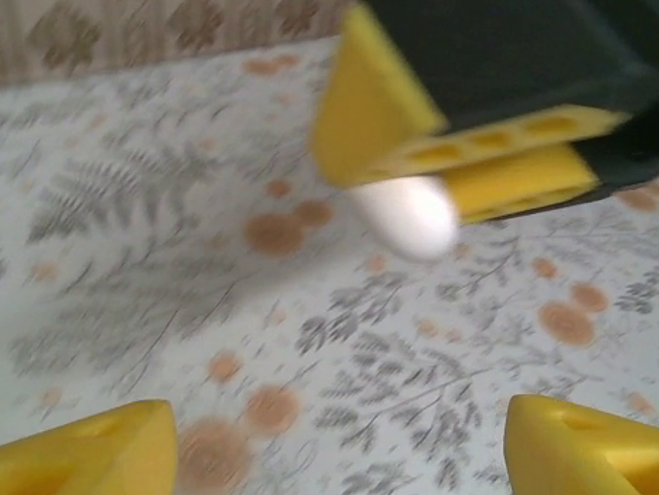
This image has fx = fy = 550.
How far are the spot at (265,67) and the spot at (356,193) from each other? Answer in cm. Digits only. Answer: 51.1
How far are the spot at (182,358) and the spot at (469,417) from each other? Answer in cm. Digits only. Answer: 17.0
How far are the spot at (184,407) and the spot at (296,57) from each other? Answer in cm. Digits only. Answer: 45.5
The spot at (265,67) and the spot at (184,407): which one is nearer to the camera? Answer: spot at (184,407)
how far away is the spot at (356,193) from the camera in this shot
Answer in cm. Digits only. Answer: 13.2
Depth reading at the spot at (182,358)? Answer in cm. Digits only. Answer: 32.1
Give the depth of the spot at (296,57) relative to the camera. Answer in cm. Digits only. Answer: 63.4
